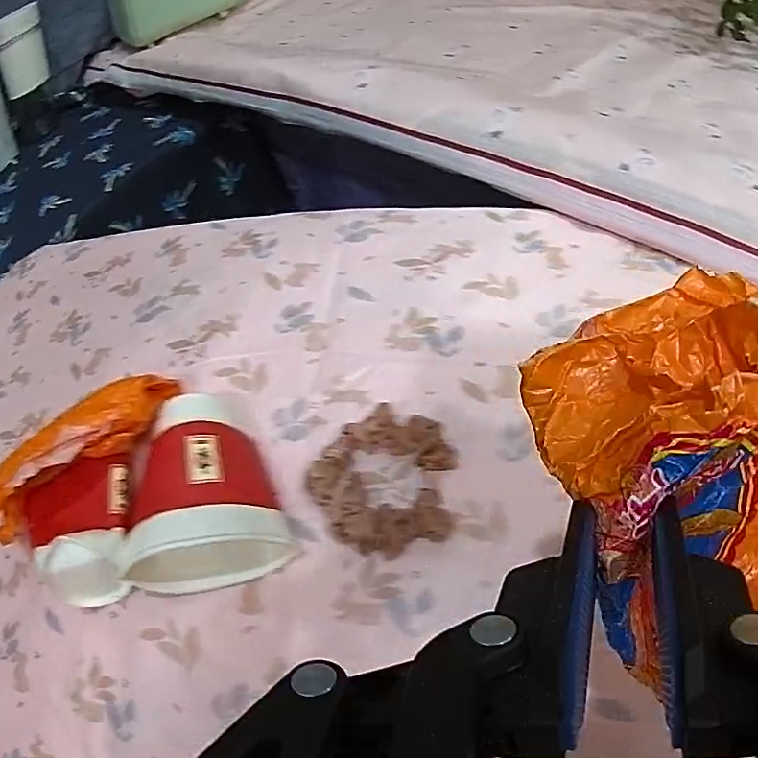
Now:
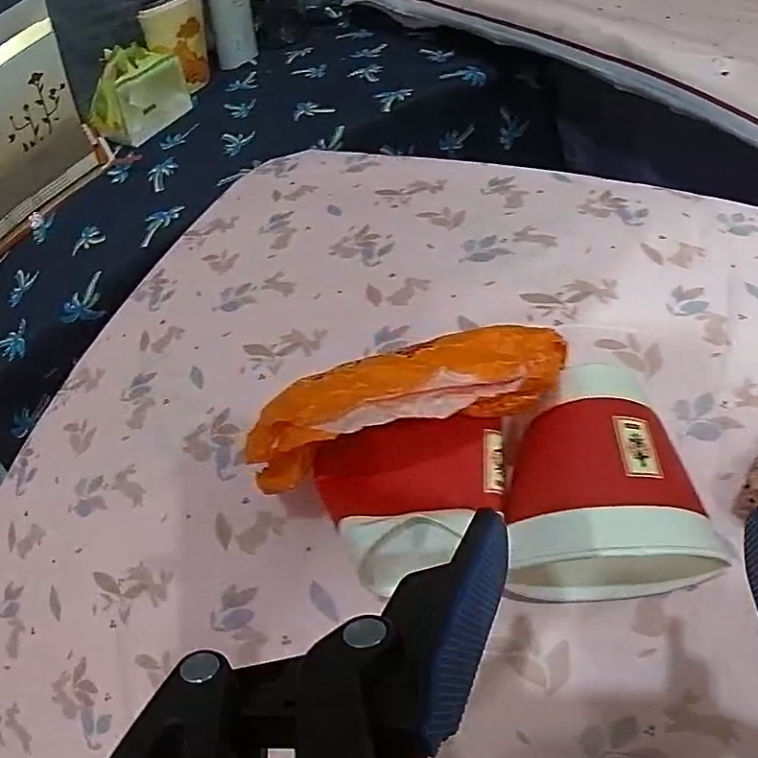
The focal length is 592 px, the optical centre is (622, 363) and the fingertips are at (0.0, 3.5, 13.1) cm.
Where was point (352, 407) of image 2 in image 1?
[20, 466]
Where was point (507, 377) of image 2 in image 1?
[104, 422]
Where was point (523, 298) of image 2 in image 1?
[169, 347]
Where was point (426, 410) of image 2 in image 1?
[58, 458]
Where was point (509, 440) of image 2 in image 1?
[136, 470]
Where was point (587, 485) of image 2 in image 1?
[164, 495]
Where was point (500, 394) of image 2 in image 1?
[100, 437]
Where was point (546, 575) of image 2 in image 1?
[157, 572]
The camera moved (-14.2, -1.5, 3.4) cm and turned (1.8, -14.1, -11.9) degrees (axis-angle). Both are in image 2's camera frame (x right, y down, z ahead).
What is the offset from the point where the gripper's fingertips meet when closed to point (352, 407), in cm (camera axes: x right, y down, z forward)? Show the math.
Match in image 1: (20, 466)
Lens distortion: too large to triangulate
Estimated depth ≈ 18.7 cm
Right of the camera ≈ -9.2 cm
Down from the camera ≈ 1.5 cm
Offset = (right, down, depth) - fingertips = (-9.2, 1.5, 18.7) - (0.0, 3.5, 13.1) = (-9.2, -2.0, 5.6) cm
Is that point where the fingertips would close? no
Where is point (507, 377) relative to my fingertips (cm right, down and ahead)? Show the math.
Match in image 1: (104, 422)
Lens distortion: too large to triangulate
Estimated depth ≈ 20.6 cm
Right of the camera = (x - centre x) · depth / focal length = (507 - 622) · 20.6 / 592 = -4.0 cm
Down from the camera = (y - centre y) · depth / focal length = (377 - 363) · 20.6 / 592 = 0.5 cm
Offset = (right, down, depth) - fingertips = (-4.0, 0.5, 20.6) - (0.0, 3.5, 13.1) = (-4.0, -3.0, 7.5) cm
Is that point where the fingertips would close? no
